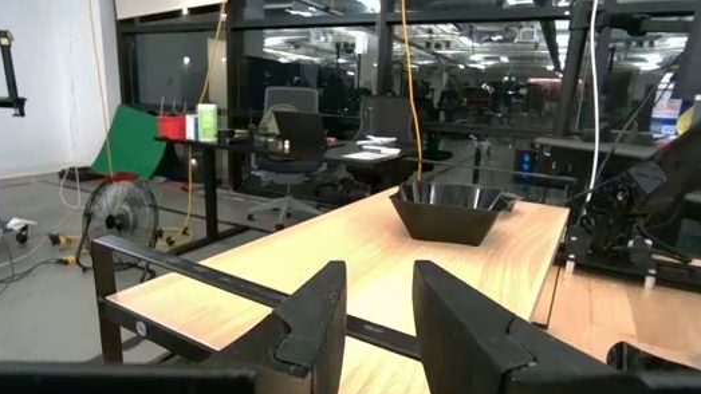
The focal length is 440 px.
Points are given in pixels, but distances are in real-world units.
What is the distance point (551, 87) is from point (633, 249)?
318.9 cm

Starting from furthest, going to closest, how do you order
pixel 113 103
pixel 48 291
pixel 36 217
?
pixel 113 103, pixel 36 217, pixel 48 291

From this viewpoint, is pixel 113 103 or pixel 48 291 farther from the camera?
pixel 113 103

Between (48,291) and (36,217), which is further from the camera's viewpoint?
(36,217)

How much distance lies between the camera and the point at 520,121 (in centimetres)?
364.0

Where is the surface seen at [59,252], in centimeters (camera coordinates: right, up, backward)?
(-193.6, -37.0, -281.9)

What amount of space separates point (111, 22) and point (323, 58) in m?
2.401

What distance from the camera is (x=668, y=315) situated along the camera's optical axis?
0.561 meters

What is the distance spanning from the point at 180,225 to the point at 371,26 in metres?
2.327

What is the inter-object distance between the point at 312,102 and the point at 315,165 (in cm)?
106.9

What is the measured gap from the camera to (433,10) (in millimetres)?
3750

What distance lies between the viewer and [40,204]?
3.685 meters

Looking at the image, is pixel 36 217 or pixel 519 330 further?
pixel 36 217

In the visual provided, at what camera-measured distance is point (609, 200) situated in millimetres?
680

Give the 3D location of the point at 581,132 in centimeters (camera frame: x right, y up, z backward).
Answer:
(81.4, 22.9, -154.6)

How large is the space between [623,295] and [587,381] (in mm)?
686

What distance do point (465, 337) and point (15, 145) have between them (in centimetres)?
469.5

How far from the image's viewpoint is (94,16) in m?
4.236

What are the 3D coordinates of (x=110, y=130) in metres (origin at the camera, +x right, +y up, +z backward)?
(-2.509, 0.693, -4.469)

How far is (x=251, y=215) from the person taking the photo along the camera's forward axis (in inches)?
137.86

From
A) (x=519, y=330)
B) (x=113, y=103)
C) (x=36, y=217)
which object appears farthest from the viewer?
(x=113, y=103)

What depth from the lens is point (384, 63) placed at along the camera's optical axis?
11.719 feet

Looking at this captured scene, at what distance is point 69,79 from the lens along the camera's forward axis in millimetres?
4059
